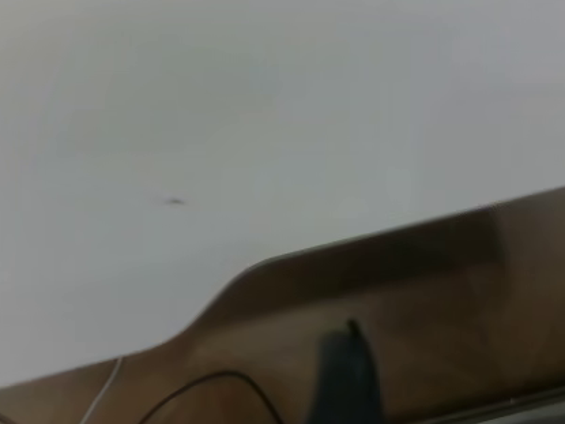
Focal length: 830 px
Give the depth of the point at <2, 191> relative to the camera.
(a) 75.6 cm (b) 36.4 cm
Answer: b
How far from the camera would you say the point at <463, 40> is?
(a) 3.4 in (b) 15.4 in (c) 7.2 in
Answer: b
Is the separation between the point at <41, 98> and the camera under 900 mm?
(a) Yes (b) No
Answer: a
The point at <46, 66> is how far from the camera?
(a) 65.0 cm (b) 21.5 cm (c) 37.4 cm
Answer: c
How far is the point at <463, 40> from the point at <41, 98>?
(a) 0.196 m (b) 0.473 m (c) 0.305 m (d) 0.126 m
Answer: a
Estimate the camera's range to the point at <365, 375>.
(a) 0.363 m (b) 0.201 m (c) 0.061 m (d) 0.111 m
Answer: d
